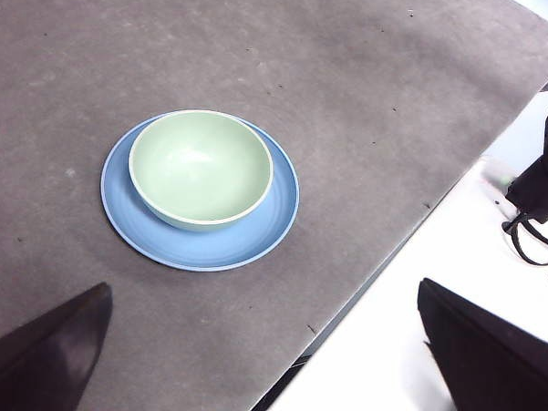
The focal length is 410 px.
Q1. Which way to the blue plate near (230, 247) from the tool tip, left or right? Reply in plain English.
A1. That's left.

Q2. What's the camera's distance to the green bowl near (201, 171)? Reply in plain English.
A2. Around 461 millimeters.

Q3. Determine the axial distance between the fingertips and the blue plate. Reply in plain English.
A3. 262 millimeters in the pointing direction.

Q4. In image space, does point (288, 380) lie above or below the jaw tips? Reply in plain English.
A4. In the 2D image, point (288, 380) is below the jaw tips.

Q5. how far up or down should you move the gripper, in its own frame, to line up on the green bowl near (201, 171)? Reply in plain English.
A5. Move 69 millimeters down.

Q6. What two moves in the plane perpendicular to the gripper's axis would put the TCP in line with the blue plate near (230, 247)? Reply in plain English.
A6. Shift 38 millimeters left and 125 millimeters down.

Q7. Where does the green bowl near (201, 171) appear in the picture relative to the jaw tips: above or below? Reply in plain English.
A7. The green bowl near (201, 171) appears above the jaw tips in the picture.

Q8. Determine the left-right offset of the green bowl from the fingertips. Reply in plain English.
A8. It comes to 73 millimeters left.

